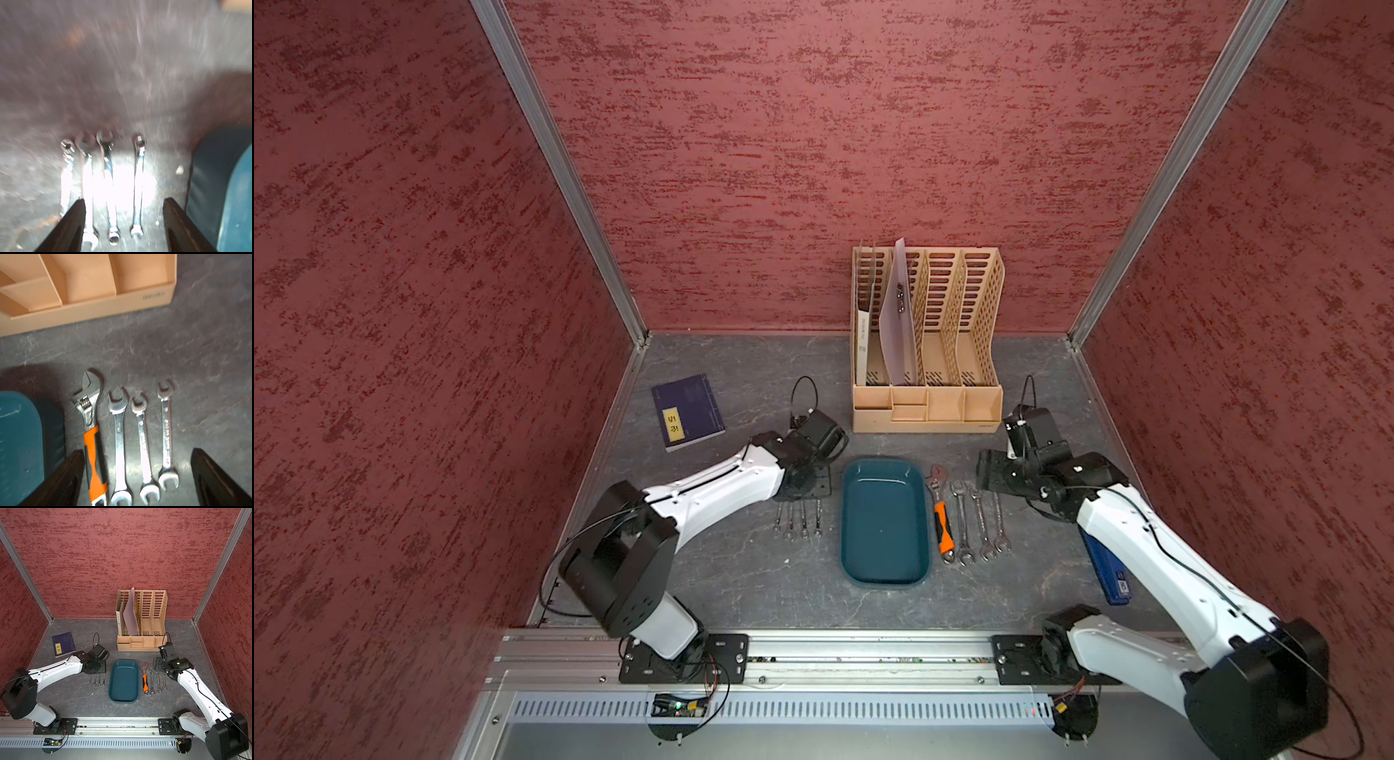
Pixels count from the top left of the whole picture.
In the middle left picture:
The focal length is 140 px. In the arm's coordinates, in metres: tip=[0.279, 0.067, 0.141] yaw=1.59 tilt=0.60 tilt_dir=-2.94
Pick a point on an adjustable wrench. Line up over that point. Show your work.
Adjustable wrench: at (91, 439)
Spot straight below the gripper: (146, 423)
Gap right in the image ≈ -0.084 m
Gap up in the image ≈ -0.023 m
Image right, in the arm's axes = (cos(yaw), sin(yaw)) = (cos(1.59), sin(1.59)) = (-0.019, 1.000)
Image up, in the arm's axes = (-sin(yaw), cos(yaw)) = (-1.000, -0.019)
Move = gap right × image right + gap up × image up = -0.084 × (-0.019, 1.000) + (-0.023) × (-1.000, -0.019) = (0.025, -0.084) m
Target = tip + move = (0.279, 0.067) + (0.025, -0.084) = (0.304, -0.017) m
Distance to move = √(0.025² + (-0.084)²) = 0.088 m
Already lined up (within 0.02 m)? 0.088 ≥ 0.02, so no
